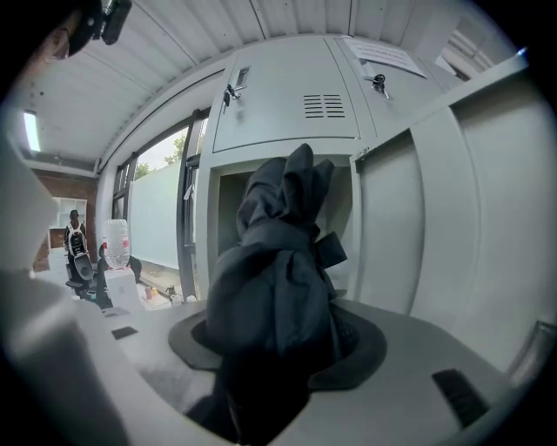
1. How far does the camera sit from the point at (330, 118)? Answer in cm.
About 17.2cm.
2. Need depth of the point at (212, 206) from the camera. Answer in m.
About 0.229m.
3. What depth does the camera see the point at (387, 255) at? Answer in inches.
About 4.8in.
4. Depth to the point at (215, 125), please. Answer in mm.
About 217mm.
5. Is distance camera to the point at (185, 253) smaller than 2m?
Yes.
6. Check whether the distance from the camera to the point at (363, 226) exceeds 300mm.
No.
